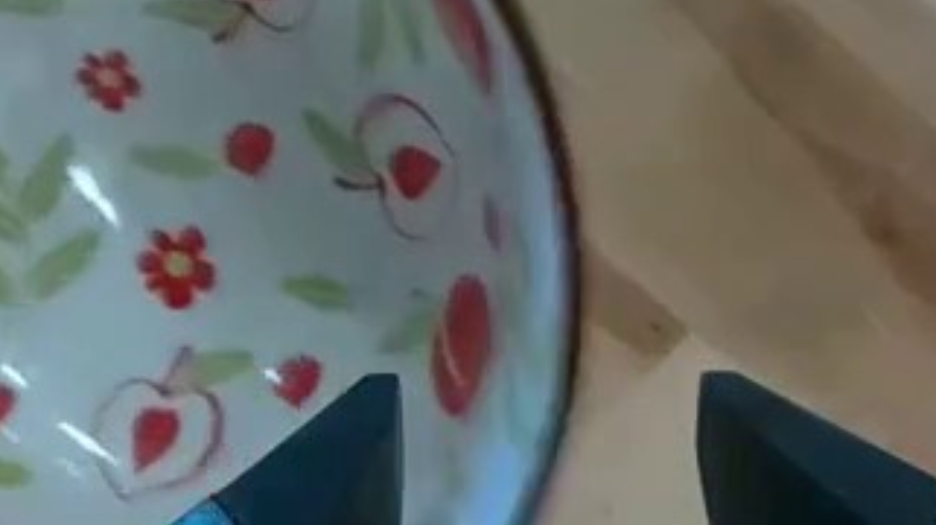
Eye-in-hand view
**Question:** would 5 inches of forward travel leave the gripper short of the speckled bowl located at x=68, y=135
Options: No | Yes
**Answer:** No

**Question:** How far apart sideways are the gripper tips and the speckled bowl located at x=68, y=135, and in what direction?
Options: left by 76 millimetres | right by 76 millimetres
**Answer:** left by 76 millimetres

